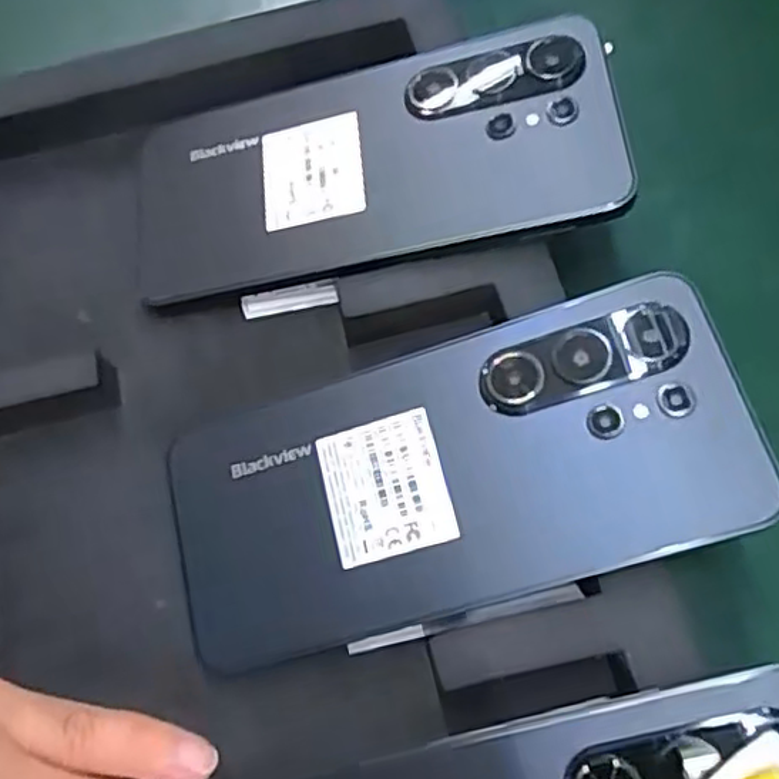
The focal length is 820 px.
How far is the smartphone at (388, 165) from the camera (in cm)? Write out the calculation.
Edge pixels: (141, 216), (619, 107)
True size across the view ≈ 16.8 cm
Size in pixels = √((619 − 141)² + (216 − 107)²) = 490 px
Depth = focal length × true size / size in pixels = 820 × 16.8 / 490 = 28.1 cm
